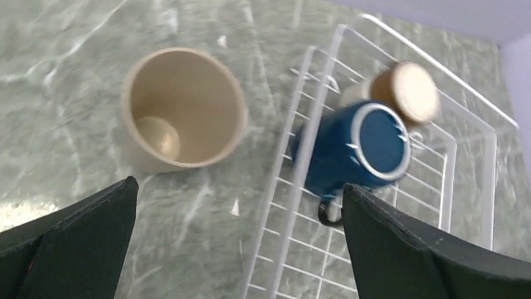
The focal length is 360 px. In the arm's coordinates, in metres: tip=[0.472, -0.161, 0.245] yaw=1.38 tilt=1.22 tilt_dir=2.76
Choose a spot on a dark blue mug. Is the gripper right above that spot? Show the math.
Dark blue mug: pixel (362, 146)
Going straight down, the gripper lands at: (134, 225)
Offset right in the image: about 0.159 m
Offset up in the image: about 0.066 m
Image right, in the arm's axes = (cos(yaw), sin(yaw)) = (cos(1.38), sin(1.38)) = (0.190, 0.982)
Image up, in the arm's axes = (-sin(yaw), cos(yaw)) = (-0.982, 0.190)
Move = offset right * image right + offset up * image up = 0.159 * (0.190, 0.982) + 0.066 * (-0.982, 0.190) = (-0.035, 0.169) m
Goal = tip + move = (0.472, -0.161) + (-0.035, 0.169) = (0.437, 0.008) m
Distance to move = sqrt((-0.035)^2 + 0.169^2) = 0.173 m
Lined up (within 0.02 m)? 0.173 >= 0.02, so no
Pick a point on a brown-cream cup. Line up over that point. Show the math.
Brown-cream cup: pixel (183, 103)
Going straight down, the gripper lands at: (134, 225)
Offset right in the image: about 0.020 m
Offset up in the image: about 0.105 m
Image right, in the arm's axes = (cos(yaw), sin(yaw)) = (cos(1.38), sin(1.38)) = (0.190, 0.982)
Image up, in the arm's axes = (-sin(yaw), cos(yaw)) = (-0.982, 0.190)
Move = offset right * image right + offset up * image up = 0.020 * (0.190, 0.982) + 0.105 * (-0.982, 0.190) = (-0.099, 0.040) m
Goal = tip + move = (0.472, -0.161) + (-0.099, 0.040) = (0.373, -0.121) m
Distance to move = sqrt((-0.099)^2 + 0.040^2) = 0.107 m
Lined up to begin with (within 0.02 m)? 0.107 >= 0.02, so no
